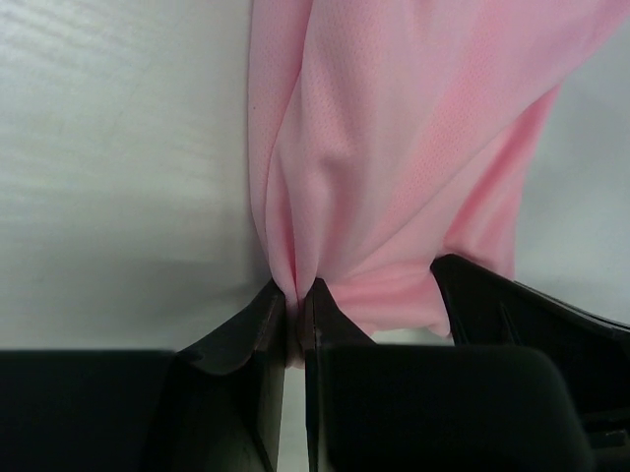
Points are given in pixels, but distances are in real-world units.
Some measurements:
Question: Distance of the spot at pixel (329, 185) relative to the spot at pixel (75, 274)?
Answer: My estimate is 84 mm.

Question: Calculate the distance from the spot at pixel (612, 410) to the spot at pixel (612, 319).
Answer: 279 mm or so.

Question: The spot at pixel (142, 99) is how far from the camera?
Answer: Looks like 115 mm.

